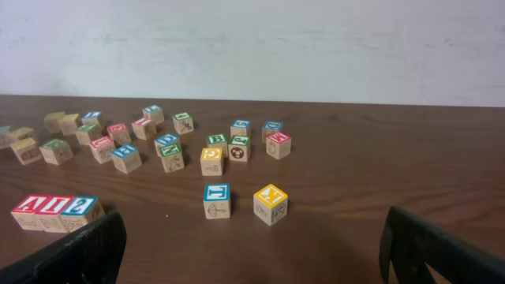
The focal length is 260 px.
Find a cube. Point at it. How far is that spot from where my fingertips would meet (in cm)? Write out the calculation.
Where the fingertips would meet: at (249, 234), depth ≈ 9.5 cm
Cube: at (271, 197), depth ≈ 30.0 cm
Forward = object depth - fingertip depth = 30.0 - 9.5 = 20.5 cm
Right of the fingertips ≈ 2.5 cm
Down from the fingertips ≈ 3.2 cm
Total distance = sqrt(forward^2 + right^2 + down^2) = sqrt(20.5^2 + 2.5^2 + 3.2^2) = 20.9 cm
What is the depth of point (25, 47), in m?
0.626
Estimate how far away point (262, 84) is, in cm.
60.4
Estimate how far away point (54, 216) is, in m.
0.285
